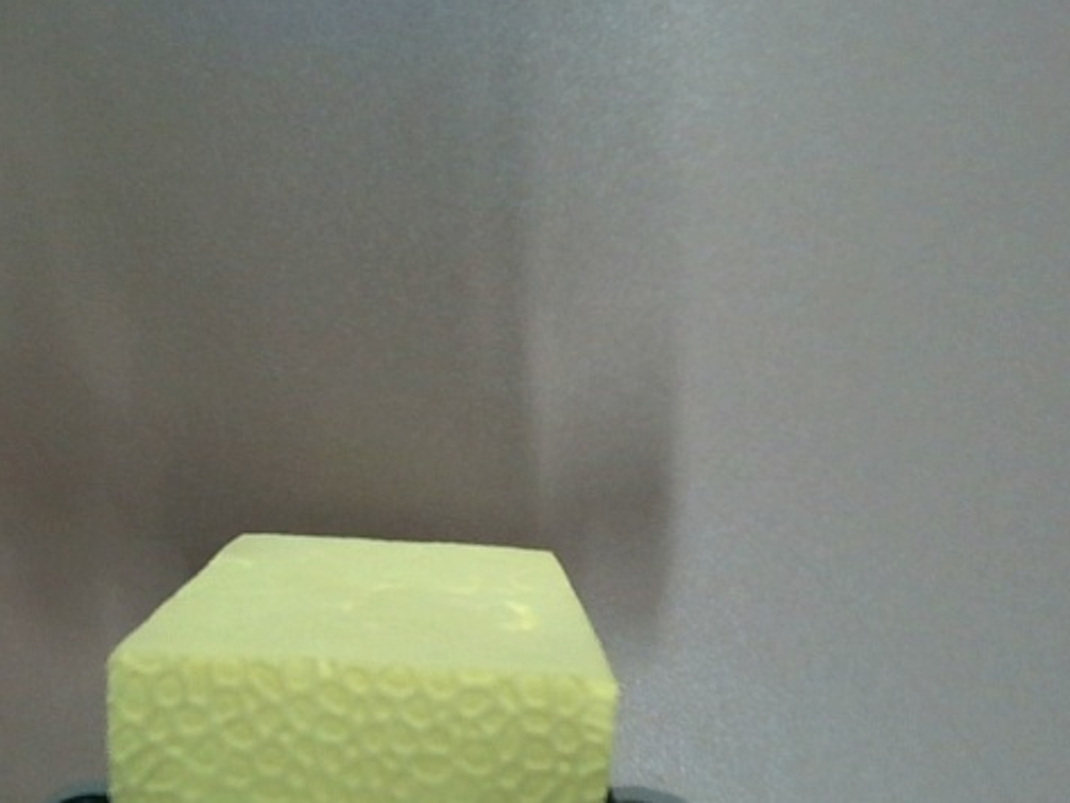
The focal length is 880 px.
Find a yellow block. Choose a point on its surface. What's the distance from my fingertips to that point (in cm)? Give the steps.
Where the fingertips would meet: at (385, 766), depth ≈ 16.4 cm
Yellow block: at (366, 729), depth ≈ 10.2 cm
Forward = object depth − fingertip depth = 10.2 − 16.4 = -6.2 cm
Right of the fingertips ≈ 0.2 cm
Down from the fingertips ≈ -2.8 cm
Straight-line distance = √(forward² + right² + down²) = √((-6.2)² + 0.2² + (-2.8)²) = 6.8 cm
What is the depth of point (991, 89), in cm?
16.3
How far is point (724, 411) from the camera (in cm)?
17.0
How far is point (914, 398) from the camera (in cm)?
16.8
